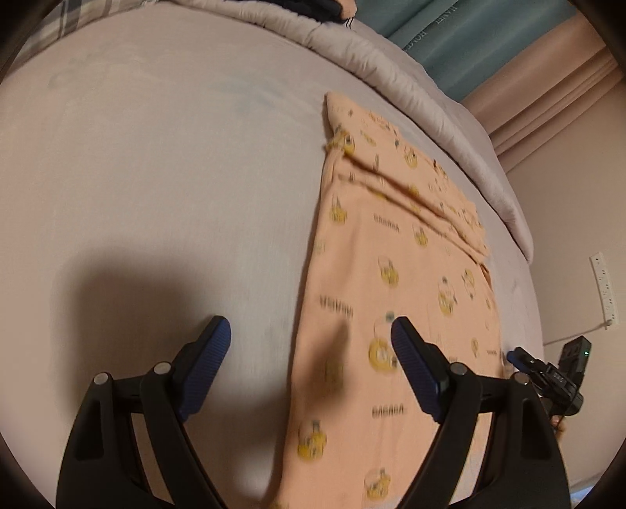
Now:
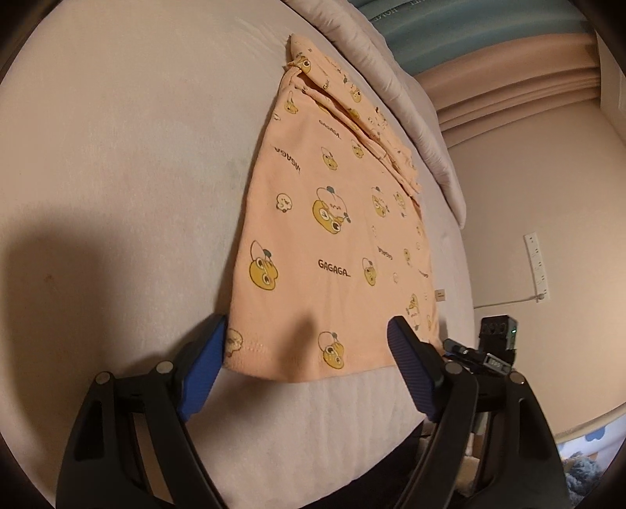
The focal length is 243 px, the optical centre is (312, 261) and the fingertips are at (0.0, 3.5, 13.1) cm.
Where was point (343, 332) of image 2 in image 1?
[391, 468]
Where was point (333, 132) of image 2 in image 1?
[391, 226]
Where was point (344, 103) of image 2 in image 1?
[399, 180]
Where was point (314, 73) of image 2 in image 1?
[360, 152]
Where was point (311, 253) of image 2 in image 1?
[364, 406]
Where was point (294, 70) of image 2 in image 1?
[335, 153]
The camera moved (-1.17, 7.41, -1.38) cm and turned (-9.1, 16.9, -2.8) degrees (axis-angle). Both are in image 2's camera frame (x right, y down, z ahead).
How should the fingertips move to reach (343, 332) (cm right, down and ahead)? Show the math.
Match in image 1: (391, 468)
Lens distortion: too large to triangulate
Depth by eye ≈ 16.4 cm
Right of the camera ≈ 2.2 cm
Down from the camera ≈ 4.9 cm
Offset = (right, down, depth) − fingertips = (2.2, 4.9, 16.4) − (0.0, 3.5, 13.1) = (2.2, 1.4, 3.3) cm
Would the fingertips close on that exact spot? no
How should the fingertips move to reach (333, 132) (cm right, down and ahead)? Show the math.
Match in image 1: (391, 226)
Lens distortion: too large to triangulate
Depth by eye ≈ 23.3 cm
Right of the camera ≈ 2.3 cm
Down from the camera ≈ -13.9 cm
Offset = (right, down, depth) − fingertips = (2.3, -13.9, 23.3) − (0.0, 3.5, 13.1) = (2.3, -17.4, 10.2) cm
Would the fingertips close on that exact spot? no
